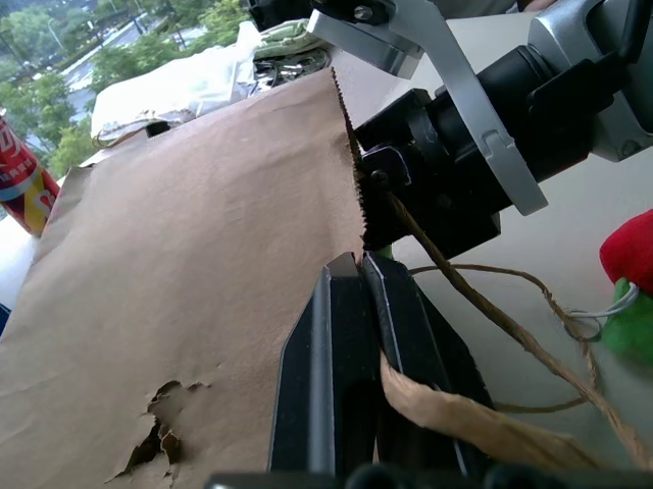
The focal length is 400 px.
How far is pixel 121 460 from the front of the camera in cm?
10.2

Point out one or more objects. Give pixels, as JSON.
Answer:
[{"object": "twine handle", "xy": [481, 305]}]

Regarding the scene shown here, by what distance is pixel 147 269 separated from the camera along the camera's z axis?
0.147m

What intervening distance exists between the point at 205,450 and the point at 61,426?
0.175 feet

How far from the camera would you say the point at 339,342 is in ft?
0.207

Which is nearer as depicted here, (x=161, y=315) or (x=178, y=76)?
(x=161, y=315)

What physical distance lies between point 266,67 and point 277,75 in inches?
1.01

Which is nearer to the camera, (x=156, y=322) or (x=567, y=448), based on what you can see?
(x=567, y=448)

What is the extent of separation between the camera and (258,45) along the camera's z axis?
0.547 m

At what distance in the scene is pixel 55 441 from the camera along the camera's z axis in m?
0.115

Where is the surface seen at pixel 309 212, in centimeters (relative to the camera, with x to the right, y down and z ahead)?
(-0.5, -1.2, 13.0)

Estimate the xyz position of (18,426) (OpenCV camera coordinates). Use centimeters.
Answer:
(-9.4, 5.4, 12.4)

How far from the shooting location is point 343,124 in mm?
146

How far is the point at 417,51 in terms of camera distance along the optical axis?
134 millimetres

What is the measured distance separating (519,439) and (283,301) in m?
0.067

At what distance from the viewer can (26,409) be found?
12.7 cm

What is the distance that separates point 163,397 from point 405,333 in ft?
0.252

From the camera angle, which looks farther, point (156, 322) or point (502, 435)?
point (156, 322)
